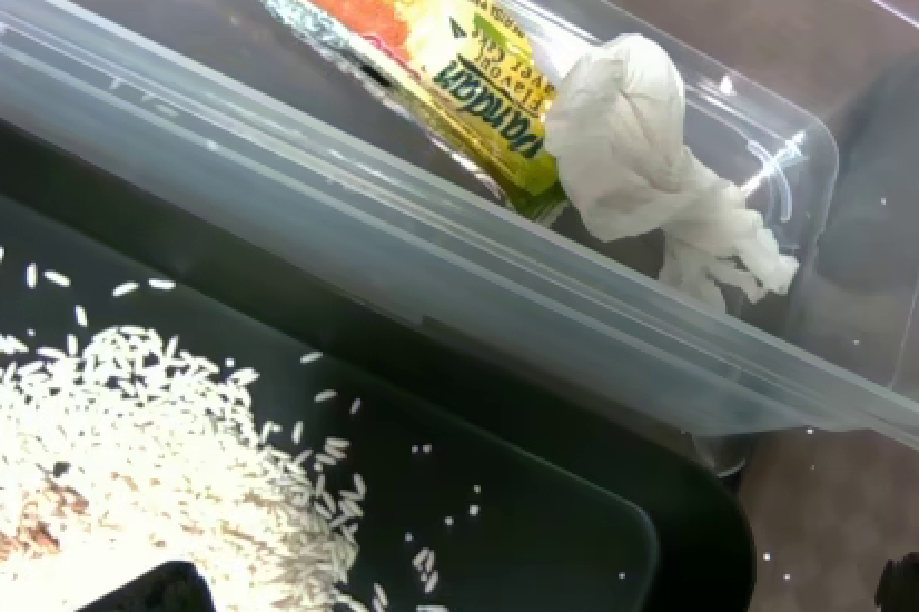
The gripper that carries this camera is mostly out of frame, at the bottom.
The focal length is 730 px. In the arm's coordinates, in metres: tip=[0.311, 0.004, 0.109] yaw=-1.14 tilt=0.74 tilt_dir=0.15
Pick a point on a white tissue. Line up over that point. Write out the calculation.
White tissue: at (637, 183)
Spot straight below the gripper: (432, 558)
Gap right in the picture ~ 0.044 m
Gap up in the picture ~ 0.099 m
Picture right, in the arm's axes = (cos(yaw), sin(yaw)) = (cos(-1.14), sin(-1.14)) = (0.418, -0.909)
Picture up, in the arm's axes = (-sin(yaw), cos(yaw)) = (0.909, 0.418)
Move = gap right * picture right + gap up * picture up = 0.044 * (0.418, -0.909) + 0.099 * (0.909, 0.418) = (0.108, 0.001) m
Goal = tip + move = (0.311, 0.004) + (0.108, 0.001) = (0.419, 0.005) m
Length of the move = sqrt(0.108**2 + 0.001**2) = 0.108 m
Lined up to begin with (within 0.02 m)? 0.108 >= 0.02, so no
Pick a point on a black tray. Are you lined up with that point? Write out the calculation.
Black tray: at (604, 510)
Spot straight below the gripper: (432, 558)
Gap right in the picture ~ 0.051 m
Gap up in the picture ~ 0.014 m
Picture right, in the arm's axes = (cos(yaw), sin(yaw)) = (cos(-1.14), sin(-1.14)) = (0.418, -0.909)
Picture up, in the arm's axes = (-sin(yaw), cos(yaw)) = (0.909, 0.418)
Move = gap right * picture right + gap up * picture up = 0.051 * (0.418, -0.909) + 0.014 * (0.909, 0.418) = (0.034, -0.041) m
Goal = tip + move = (0.311, 0.004) + (0.034, -0.041) = (0.345, -0.037) m
Length of the move = sqrt(0.034**2 + (-0.041)**2) = 0.053 m
Lined up (within 0.02 m)? 0.053 >= 0.02, so no
